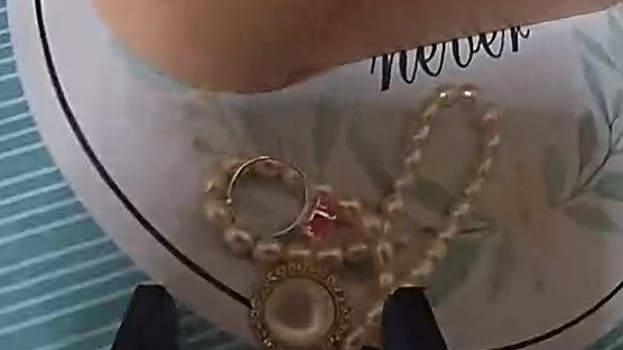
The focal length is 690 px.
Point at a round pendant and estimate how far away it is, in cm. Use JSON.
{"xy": [300, 307], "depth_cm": 13.6}
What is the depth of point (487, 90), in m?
0.17
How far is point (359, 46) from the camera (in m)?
0.15
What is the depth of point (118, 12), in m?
0.14
